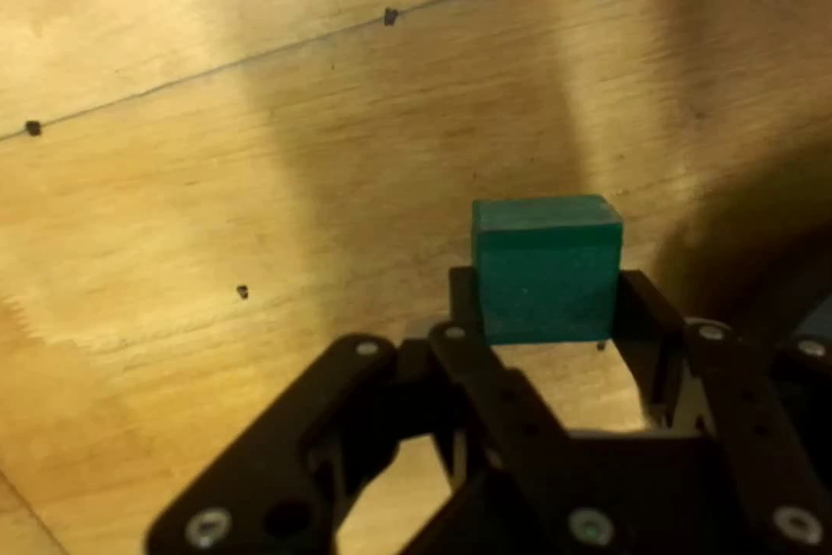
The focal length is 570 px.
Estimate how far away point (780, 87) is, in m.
0.187
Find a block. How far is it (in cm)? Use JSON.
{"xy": [548, 285], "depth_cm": 15.3}
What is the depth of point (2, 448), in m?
0.238
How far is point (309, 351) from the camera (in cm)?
22.1
